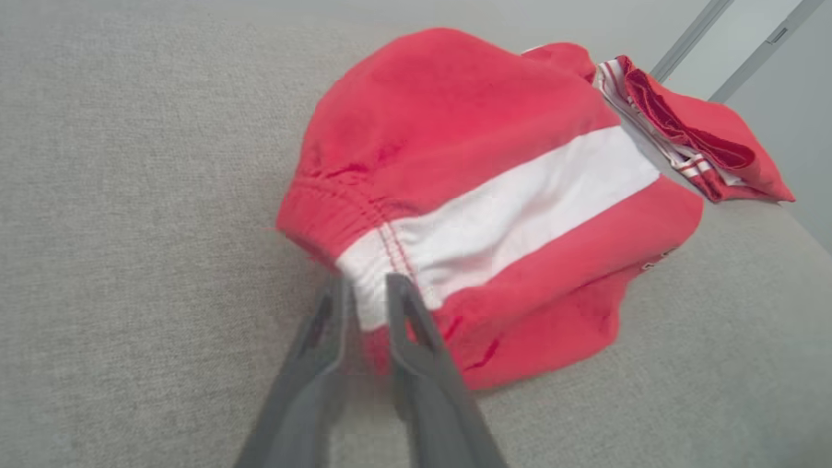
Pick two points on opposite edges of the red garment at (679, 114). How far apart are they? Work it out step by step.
Physical size: about 20.0 cm
Opposite edges: (621, 56), (765, 200)
Size in the image = sqrt((765 - 621)^2 + (200 - 56)^2) = 204 px
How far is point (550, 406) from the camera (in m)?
0.19
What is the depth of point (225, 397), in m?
0.15
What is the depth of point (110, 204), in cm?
17.5
